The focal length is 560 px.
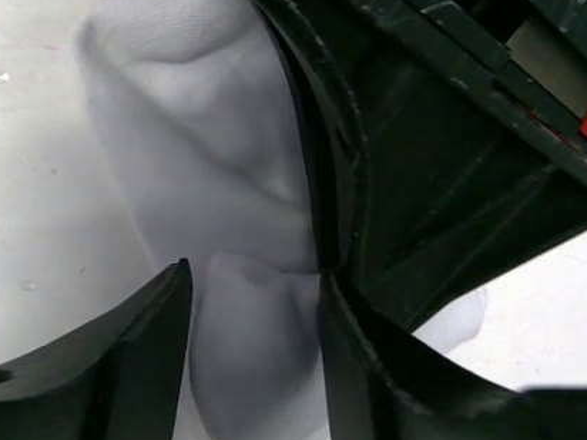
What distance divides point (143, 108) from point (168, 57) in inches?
0.64

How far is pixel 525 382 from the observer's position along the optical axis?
0.795 feet

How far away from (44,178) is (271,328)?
0.07 metres

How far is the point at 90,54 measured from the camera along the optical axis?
14.6cm

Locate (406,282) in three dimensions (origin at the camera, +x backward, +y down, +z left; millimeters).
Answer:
(-141, 16, -28)

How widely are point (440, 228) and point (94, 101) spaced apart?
3.76 inches

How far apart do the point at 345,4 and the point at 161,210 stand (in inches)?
3.67

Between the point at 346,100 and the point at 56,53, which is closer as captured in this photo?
the point at 346,100

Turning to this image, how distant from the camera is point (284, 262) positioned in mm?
180

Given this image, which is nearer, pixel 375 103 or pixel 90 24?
pixel 375 103

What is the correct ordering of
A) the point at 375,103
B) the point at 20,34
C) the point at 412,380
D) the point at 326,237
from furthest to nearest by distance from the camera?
the point at 326,237, the point at 20,34, the point at 375,103, the point at 412,380

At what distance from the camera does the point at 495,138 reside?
4.54 inches

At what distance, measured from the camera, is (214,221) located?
168 millimetres

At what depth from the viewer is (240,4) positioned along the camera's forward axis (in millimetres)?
162

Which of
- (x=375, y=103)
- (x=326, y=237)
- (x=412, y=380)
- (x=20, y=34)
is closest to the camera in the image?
(x=412, y=380)

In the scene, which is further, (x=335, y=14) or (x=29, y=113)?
(x=29, y=113)

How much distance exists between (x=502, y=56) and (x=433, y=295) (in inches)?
2.71

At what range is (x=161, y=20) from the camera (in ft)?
0.50

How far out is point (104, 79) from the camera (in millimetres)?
148

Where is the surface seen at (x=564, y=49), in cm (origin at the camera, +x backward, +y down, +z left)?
(-10.1, -3.1, -4.9)

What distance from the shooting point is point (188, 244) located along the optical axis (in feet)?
0.54

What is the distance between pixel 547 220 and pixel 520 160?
0.064ft

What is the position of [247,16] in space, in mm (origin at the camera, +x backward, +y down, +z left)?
(-163, -60, 14)
